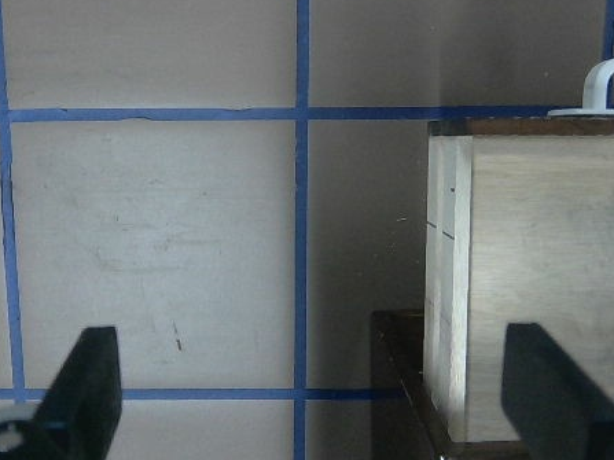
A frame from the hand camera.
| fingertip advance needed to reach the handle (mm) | 214 |
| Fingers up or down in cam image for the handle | up |
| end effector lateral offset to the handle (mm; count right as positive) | 168 |
